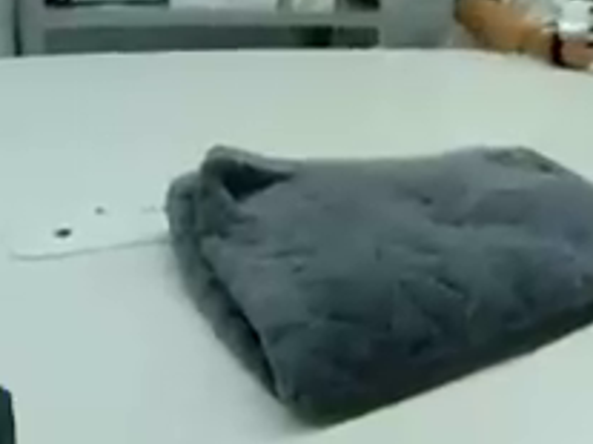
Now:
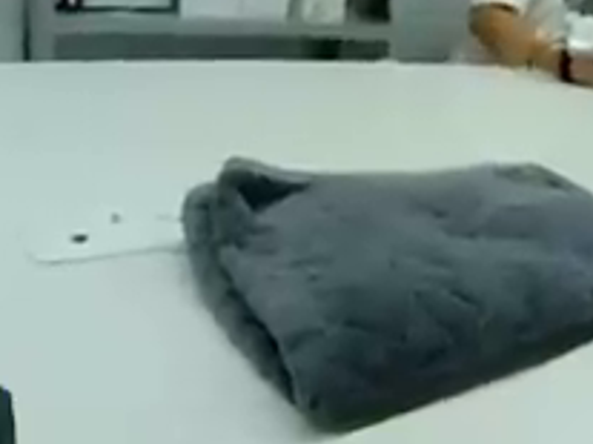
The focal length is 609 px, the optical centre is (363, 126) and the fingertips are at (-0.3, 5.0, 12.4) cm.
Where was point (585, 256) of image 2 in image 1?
[576, 241]
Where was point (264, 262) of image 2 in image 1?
[248, 252]
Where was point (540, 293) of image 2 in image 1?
[529, 280]
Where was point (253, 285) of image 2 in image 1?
[236, 275]
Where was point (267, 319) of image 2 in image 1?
[250, 311]
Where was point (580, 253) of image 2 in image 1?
[570, 239]
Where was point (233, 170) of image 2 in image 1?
[216, 159]
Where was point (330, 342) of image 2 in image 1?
[314, 334]
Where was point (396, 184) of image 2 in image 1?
[383, 171]
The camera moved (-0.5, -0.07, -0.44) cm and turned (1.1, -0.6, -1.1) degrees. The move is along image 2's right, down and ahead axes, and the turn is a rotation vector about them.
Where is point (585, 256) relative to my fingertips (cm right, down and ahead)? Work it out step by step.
Match in image 1: (576, 241)
Lens distortion: too large to triangulate
Depth: about 30.1 cm
Right of the camera: about 11.8 cm
Down from the camera: about 6.8 cm
From the fingertips = (right, down, depth) - fingertips = (11.8, 6.8, 30.1) - (-0.3, 5.0, 12.4) = (12.1, 1.8, 17.7) cm
Between the fingers? no
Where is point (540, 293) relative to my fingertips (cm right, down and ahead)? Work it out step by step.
Match in image 1: (529, 280)
Lens distortion: too large to triangulate
Depth: about 26.7 cm
Right of the camera: about 8.2 cm
Down from the camera: about 7.7 cm
From the fingertips = (right, down, depth) - fingertips = (8.2, 7.7, 26.7) - (-0.3, 5.0, 12.4) = (8.5, 2.7, 14.3) cm
Between the fingers? no
